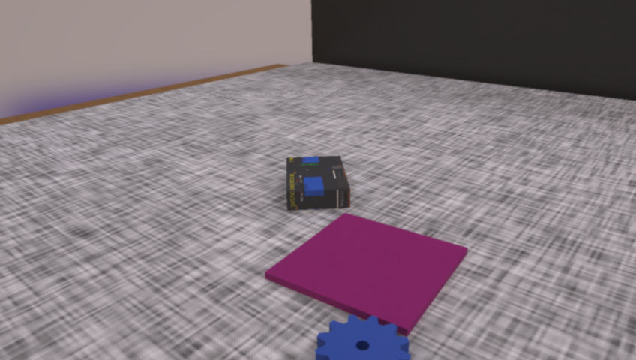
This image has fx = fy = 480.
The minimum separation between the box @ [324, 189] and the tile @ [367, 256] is 15 mm.
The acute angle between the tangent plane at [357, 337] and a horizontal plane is 1°.
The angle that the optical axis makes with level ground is 23°.
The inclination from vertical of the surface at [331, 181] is 90°.
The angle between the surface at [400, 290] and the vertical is 90°.
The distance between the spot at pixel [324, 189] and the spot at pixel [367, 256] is 78 mm.
